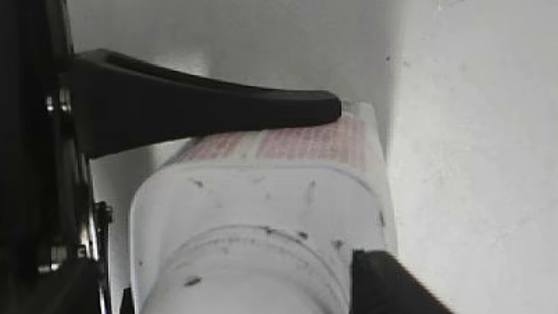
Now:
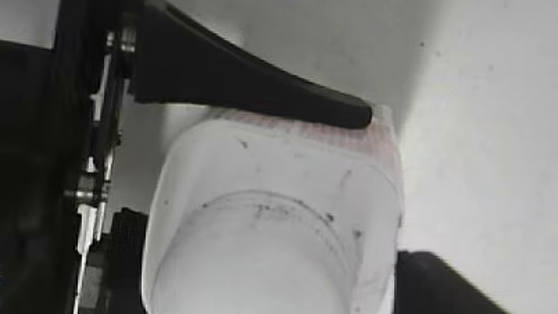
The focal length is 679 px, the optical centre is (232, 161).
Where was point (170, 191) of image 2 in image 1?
[140, 249]
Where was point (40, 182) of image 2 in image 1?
[11, 274]
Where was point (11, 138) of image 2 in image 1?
out of view
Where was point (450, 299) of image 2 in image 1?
on the gripper
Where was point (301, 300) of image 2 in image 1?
out of view
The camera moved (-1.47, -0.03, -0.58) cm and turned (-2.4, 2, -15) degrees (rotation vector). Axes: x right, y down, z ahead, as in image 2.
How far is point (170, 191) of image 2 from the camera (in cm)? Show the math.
Same point in image 1: (140, 249)
Lens distortion: small
With the camera's turn undone = (140, 249) rotated by (2.4, -2, 15) degrees = (100, 191)
Parallax in x = 100 - 170 = -70 px
Pixels from centre = 100 - 232 = -132 px
Depth = (focal length × move right - pixels from centre × move ahead) / parallax = (679 × (-1.47) - (-132) × (-0.58)) / (-70) = (-998.13 - 76.56) / (-70) = -1074.69 / (-70) = 15.4 cm
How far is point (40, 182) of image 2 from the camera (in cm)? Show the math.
Same point in image 1: (11, 274)
Lens distortion: small
With the camera's turn undone = (11, 274) rotated by (2.4, -2, 15) degrees = (-33, 182)
Parallax in x = -33 - 40 = -73 px
Pixels from centre = -33 - 232 = -265 px
Depth = (focal length × move right - pixels from centre × move ahead) / parallax = (679 × (-1.47) - (-265) × (-0.58)) / (-73) = (-998.13 - 153.7) / (-73) = -1151.83 / (-73) = 15.8 cm
